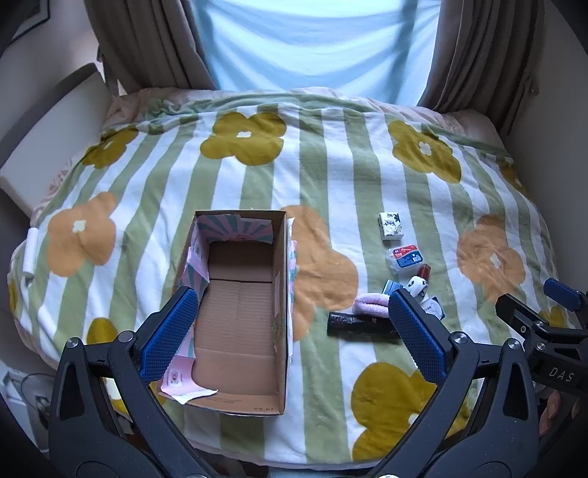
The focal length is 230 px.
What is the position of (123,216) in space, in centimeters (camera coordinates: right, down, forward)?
(-42.4, -2.1, 44.5)

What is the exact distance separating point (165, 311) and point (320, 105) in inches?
29.70

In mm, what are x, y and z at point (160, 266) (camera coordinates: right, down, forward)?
(-281, 86, 411)

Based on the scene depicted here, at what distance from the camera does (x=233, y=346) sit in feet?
1.105

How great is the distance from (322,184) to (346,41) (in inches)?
30.68

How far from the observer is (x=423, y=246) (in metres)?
0.467

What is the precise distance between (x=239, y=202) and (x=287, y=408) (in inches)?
17.00

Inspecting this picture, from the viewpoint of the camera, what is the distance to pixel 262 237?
1.425 feet

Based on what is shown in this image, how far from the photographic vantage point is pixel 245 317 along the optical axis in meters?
0.371

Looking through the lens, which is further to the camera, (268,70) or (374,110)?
(268,70)

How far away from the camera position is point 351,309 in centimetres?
39.5

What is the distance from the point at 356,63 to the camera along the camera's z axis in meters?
0.841

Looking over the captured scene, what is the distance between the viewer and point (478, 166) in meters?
0.551

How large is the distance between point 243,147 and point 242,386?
553 mm

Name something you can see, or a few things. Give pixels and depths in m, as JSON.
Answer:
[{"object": "cardboard box", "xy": [239, 313], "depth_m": 0.375}]

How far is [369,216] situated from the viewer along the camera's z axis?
1.672ft

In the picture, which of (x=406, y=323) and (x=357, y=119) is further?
(x=357, y=119)

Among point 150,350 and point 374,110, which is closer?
point 150,350
